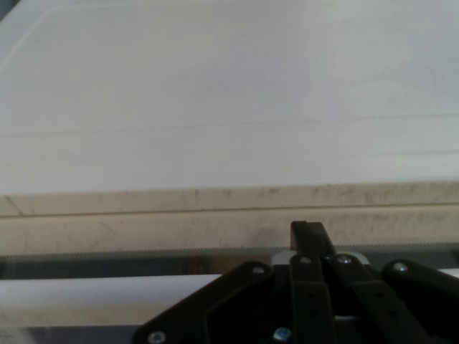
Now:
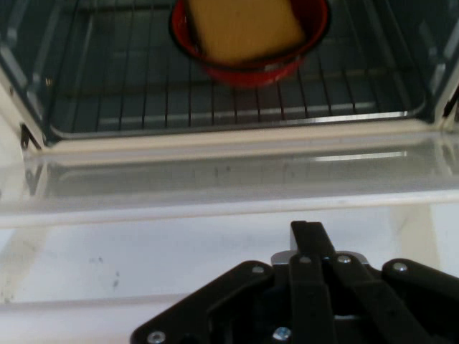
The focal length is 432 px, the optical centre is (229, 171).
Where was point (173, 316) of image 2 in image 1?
on the gripper
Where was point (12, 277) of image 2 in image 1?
out of view
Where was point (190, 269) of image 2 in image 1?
out of view
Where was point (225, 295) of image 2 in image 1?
on the gripper
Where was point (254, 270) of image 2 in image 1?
on the gripper
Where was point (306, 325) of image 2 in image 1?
on the gripper
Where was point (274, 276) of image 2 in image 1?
on the gripper
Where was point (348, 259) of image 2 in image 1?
on the gripper
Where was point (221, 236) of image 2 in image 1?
out of view
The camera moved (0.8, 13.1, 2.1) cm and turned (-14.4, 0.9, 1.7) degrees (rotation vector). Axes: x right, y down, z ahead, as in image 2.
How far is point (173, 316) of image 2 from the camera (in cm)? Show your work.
In image 1: it moves with the camera, so can't triangulate
Depth by eye ≈ 11.1 cm
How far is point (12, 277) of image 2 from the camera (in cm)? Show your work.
In image 1: out of view, so can't triangulate
Depth by eye ≈ 38.3 cm
